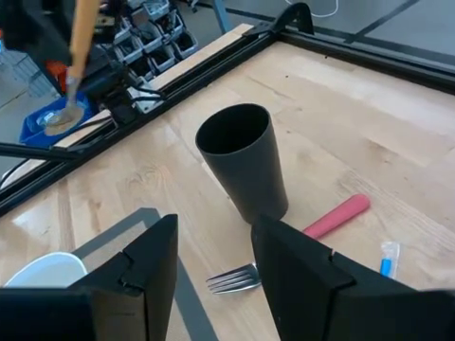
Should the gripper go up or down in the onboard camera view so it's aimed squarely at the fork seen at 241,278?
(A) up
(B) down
(B)
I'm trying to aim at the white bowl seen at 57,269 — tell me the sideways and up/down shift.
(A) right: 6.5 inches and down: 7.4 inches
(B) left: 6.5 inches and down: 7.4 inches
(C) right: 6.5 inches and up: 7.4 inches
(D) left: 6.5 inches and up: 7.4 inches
(B)
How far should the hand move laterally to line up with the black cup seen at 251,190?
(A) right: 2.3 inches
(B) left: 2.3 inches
(A)
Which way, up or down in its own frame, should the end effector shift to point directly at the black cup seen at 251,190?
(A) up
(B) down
(B)
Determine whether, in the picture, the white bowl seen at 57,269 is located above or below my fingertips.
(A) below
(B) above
(A)
